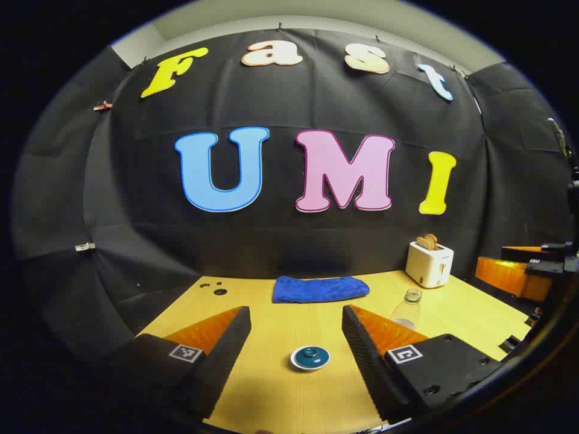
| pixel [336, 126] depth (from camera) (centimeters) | 60.9 |
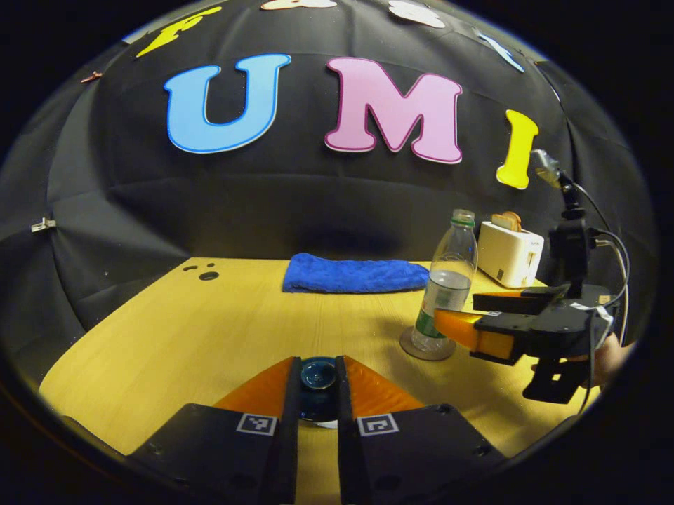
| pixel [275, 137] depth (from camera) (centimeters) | 47.0 |
